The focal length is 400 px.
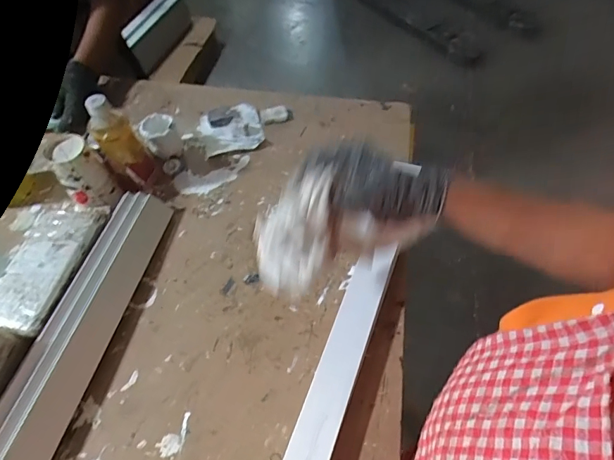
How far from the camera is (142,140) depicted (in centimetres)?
73.9

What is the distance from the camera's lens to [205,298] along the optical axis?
625mm

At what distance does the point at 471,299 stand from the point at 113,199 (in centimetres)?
142.9

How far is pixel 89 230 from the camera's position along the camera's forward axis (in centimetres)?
64.1

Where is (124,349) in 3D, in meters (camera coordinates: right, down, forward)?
(-0.264, 0.174, 0.588)

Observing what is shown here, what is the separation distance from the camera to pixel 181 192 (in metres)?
0.759

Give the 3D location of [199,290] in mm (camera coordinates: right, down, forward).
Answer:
(-169, 95, 635)

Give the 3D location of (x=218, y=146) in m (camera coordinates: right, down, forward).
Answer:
(-0.179, -0.169, 0.815)

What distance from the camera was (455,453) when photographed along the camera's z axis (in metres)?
0.206

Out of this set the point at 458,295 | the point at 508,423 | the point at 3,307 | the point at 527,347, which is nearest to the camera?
the point at 508,423

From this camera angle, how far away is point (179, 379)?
0.553 m

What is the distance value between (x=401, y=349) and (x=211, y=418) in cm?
27.1

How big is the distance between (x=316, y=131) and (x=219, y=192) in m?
0.236

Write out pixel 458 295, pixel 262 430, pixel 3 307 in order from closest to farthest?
pixel 262 430, pixel 3 307, pixel 458 295

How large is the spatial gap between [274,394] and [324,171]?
1.027 ft

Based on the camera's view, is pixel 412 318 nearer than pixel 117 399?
No

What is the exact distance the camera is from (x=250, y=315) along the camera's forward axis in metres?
0.605

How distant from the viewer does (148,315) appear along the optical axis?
2.018 feet

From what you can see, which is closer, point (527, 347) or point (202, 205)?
point (527, 347)

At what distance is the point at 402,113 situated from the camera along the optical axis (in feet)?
2.817

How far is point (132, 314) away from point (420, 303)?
1270 mm

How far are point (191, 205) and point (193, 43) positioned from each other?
2079mm
